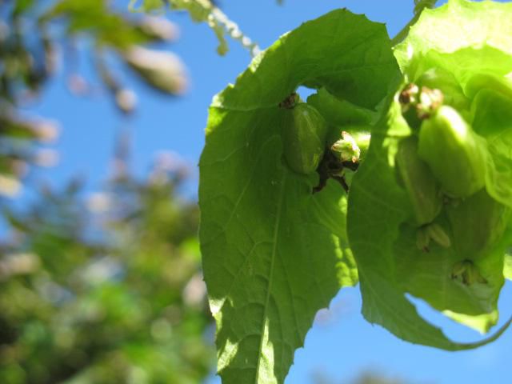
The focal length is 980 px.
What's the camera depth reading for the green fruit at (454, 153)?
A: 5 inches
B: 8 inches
B
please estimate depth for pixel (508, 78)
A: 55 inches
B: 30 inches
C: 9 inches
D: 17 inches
C
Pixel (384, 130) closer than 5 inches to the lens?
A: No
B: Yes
A
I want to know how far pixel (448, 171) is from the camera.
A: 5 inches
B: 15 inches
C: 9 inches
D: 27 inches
C
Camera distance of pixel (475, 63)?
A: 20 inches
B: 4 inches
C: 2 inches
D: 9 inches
D
